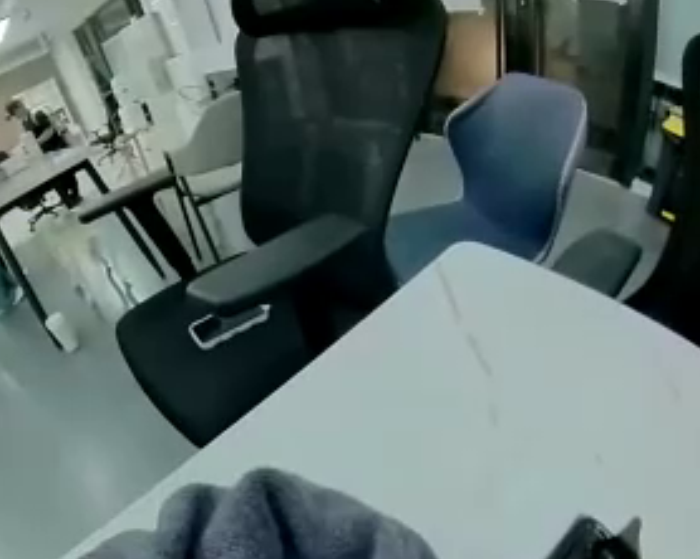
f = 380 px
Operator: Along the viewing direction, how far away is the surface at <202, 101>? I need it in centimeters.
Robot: 375.1cm
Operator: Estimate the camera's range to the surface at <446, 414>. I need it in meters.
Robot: 0.251m
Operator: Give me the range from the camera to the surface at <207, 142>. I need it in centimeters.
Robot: 138.3cm
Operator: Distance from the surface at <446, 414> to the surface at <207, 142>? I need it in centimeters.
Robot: 140.6cm
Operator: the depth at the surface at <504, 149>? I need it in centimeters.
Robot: 107.2cm
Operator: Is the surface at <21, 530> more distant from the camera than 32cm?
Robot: Yes
